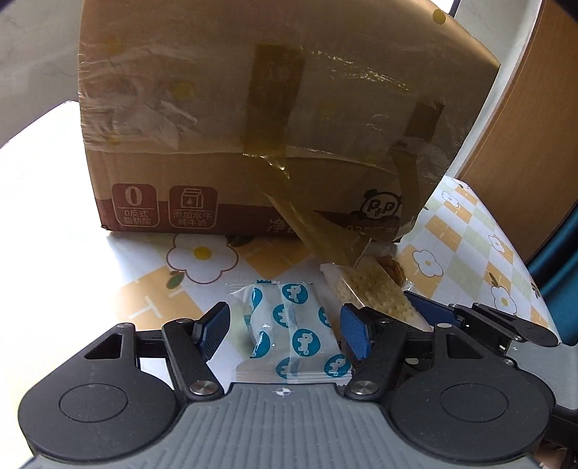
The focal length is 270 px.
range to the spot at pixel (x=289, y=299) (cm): 15.0
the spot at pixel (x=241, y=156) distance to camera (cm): 16.8
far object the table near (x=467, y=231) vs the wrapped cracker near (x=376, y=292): table
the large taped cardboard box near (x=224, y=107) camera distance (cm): 13.6
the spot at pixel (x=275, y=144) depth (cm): 15.9
